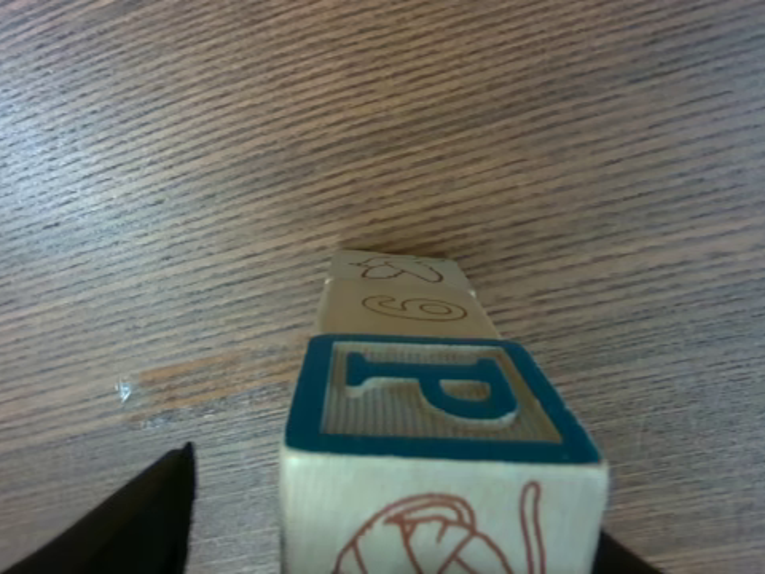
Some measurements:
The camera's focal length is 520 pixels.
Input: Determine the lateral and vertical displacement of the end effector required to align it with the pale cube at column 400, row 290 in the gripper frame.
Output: right 1.2 centimeters, then up 2.9 centimeters
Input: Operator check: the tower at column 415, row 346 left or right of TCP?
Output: right
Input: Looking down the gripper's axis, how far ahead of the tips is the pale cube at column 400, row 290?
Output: 1.7 centimeters
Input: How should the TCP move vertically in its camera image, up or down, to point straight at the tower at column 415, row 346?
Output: up
